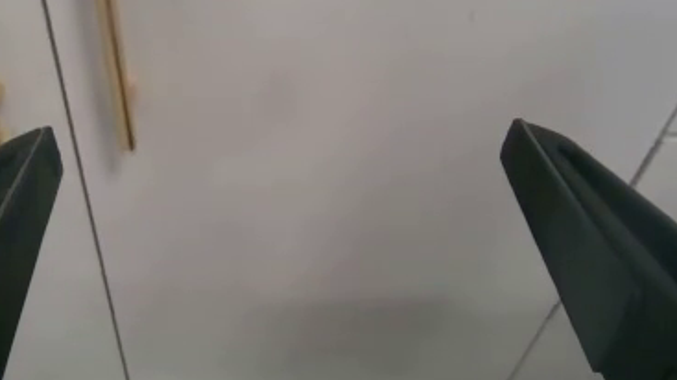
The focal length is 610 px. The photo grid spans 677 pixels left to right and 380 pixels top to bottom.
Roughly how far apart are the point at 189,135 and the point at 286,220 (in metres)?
0.111

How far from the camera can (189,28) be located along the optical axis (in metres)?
0.315

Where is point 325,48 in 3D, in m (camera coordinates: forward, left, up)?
(0.342, 0.008, 0.081)

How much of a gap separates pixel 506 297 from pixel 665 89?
0.765ft

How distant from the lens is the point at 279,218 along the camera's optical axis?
1.460 ft

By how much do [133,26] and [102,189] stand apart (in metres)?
0.132

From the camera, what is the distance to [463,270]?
0.533m

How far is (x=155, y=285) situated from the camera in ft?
1.581

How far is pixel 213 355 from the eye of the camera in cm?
58.1

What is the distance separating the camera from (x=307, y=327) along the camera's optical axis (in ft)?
1.860

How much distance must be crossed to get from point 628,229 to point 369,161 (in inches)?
12.43

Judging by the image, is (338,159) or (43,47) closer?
(43,47)

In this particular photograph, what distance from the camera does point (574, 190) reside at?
4.43 inches

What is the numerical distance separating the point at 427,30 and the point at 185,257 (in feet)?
0.816

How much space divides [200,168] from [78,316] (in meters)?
0.209

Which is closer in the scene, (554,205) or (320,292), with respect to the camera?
(554,205)

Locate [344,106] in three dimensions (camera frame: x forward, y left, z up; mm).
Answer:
(376, -2, 53)

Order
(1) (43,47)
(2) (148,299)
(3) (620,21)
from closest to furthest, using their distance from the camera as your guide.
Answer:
1. (1) (43,47)
2. (3) (620,21)
3. (2) (148,299)

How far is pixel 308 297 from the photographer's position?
0.530m

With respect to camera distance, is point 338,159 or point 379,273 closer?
point 338,159

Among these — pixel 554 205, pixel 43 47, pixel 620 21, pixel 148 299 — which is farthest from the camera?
pixel 148 299

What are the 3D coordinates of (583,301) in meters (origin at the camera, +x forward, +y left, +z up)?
(0.108, -0.040, -0.019)

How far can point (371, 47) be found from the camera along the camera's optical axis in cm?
34.8
